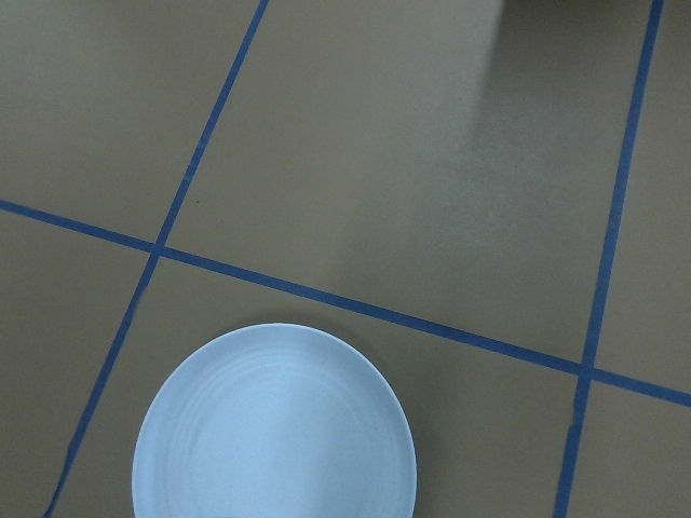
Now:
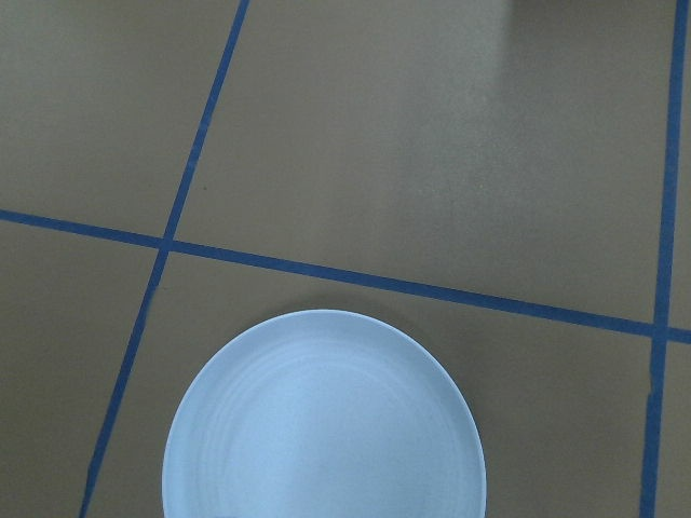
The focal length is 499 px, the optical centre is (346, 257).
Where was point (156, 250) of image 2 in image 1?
[147, 254]
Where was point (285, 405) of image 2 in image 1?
[249, 405]
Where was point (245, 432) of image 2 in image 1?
[211, 426]
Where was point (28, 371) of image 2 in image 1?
[22, 354]
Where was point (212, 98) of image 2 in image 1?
[211, 119]
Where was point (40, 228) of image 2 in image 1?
[44, 223]
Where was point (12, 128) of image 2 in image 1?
[26, 128]
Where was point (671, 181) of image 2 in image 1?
[612, 237]
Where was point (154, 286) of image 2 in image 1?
[143, 287]
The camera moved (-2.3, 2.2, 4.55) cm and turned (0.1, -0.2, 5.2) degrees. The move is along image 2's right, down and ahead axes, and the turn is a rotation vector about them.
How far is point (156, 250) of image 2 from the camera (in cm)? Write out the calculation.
In image 1: (147, 254)
Lens distortion: small
With the camera's turn undone = (147, 254) rotated by (-0.1, 0.2, -5.2) degrees = (150, 273)
Parallax in y = 273 - 250 = 23 px
Pixels from centre = 273 - 257 = 16 px
Depth = (focal length × move down - pixels from centre × move ahead) / parallax = (499 × 2.2 - 16 × 4.55) / 23 = (1097.8 - 72.8) / 23 = 1025 / 23 = 44.6 cm
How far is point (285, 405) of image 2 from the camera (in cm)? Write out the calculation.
In image 1: (249, 405)
Lens distortion: small
With the camera's turn undone = (249, 405) rotated by (-0.1, 0.2, -5.2) degrees = (265, 414)
Parallax in x = 265 - 285 = -20 px
Pixels from centre = 265 - 346 = -81 px
Depth = (focal length × move right - pixels from centre × move ahead) / parallax = (499 × (-2.3) - (-81) × 4.55) / (-20) = (-1147.7 - (-368.55)) / (-20) = -779.15 / (-20) = 39.0 cm
